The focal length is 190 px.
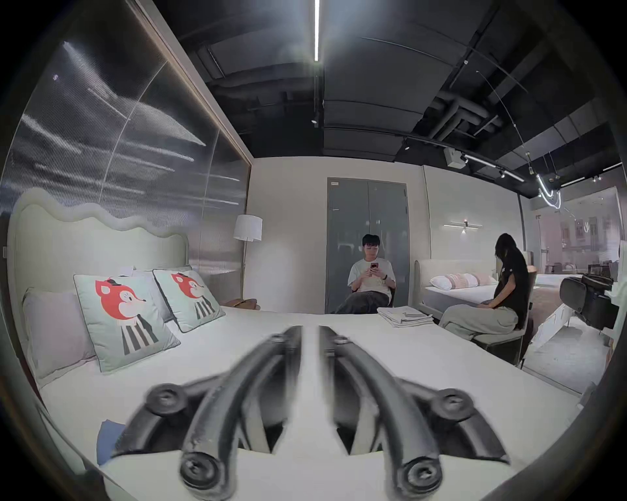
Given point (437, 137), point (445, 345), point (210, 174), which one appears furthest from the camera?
point (437, 137)

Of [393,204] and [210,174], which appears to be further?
[393,204]

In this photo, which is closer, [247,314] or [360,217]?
[247,314]

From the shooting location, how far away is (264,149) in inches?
122.47

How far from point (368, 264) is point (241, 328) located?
1.47 meters

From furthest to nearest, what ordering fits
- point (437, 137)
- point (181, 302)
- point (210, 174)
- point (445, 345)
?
point (437, 137) → point (210, 174) → point (181, 302) → point (445, 345)

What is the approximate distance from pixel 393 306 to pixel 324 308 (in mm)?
1179

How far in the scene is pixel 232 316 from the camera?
1165mm

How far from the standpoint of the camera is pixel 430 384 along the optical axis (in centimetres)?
42.2

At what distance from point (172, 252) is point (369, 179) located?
9.968 feet

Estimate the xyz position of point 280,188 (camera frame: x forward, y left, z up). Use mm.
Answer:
(3032, 567, 1055)

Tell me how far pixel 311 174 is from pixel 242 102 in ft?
6.46

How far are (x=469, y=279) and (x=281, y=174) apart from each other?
3647 millimetres

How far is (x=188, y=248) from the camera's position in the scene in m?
1.47

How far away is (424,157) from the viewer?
3.01 m

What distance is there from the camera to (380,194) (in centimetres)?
298.4

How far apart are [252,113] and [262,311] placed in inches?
144.15

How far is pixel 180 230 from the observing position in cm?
140.3

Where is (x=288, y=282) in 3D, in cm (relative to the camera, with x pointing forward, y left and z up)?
(291.2, 40.4, -51.7)

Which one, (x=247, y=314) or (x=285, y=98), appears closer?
(x=247, y=314)

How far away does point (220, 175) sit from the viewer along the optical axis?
2.10 m

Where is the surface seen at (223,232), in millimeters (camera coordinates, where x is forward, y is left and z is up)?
(2281, 1198, 238)

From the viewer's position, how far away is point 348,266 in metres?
2.93
